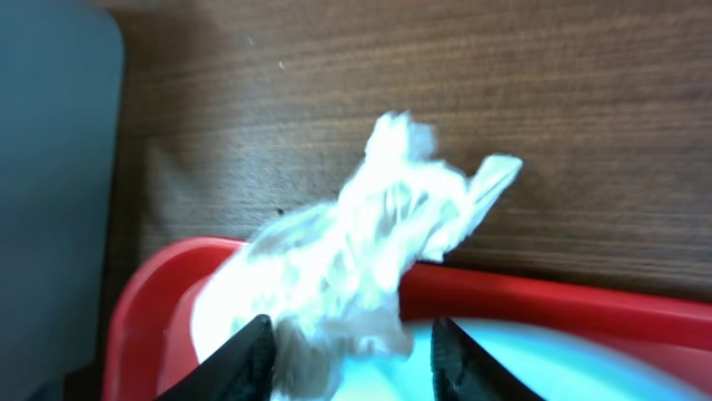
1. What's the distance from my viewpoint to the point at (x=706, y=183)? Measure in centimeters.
roughly 10.2 centimeters
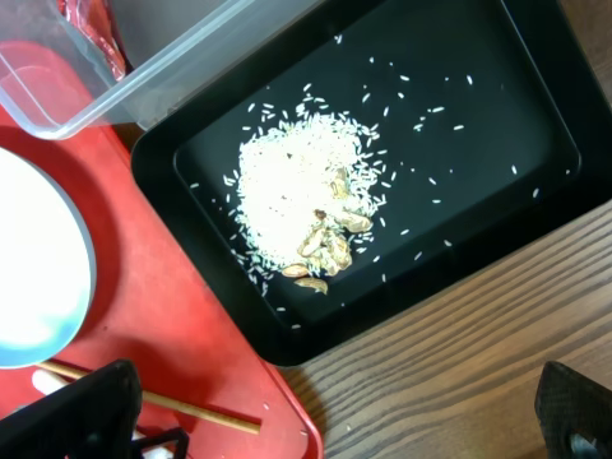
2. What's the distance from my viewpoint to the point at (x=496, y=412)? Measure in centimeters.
roughly 31.9 centimeters
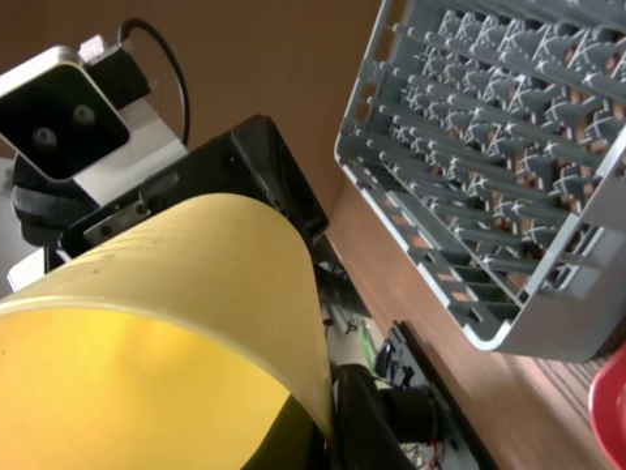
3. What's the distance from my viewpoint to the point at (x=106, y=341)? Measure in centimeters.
roughly 11.8 centimeters
